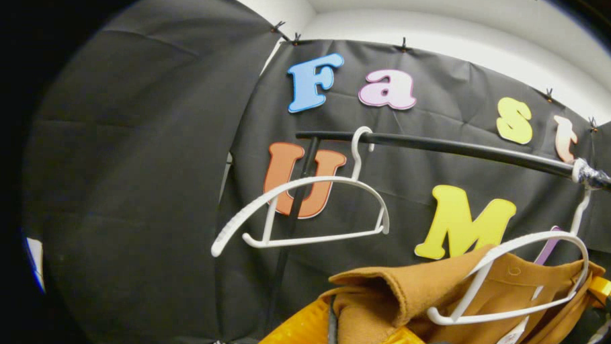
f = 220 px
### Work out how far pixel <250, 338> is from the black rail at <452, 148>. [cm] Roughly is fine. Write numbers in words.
one hundred twenty-one centimetres

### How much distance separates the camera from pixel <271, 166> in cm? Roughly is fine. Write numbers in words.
eighty-one centimetres

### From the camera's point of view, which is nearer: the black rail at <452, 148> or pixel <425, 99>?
the black rail at <452, 148>

